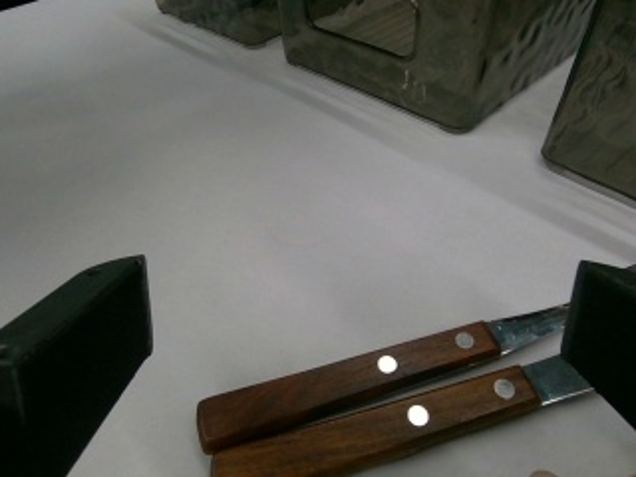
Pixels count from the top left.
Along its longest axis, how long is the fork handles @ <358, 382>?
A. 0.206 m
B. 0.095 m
B
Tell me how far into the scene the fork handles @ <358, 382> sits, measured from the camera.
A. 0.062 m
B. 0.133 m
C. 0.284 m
B
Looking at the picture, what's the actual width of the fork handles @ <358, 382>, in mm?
13 mm
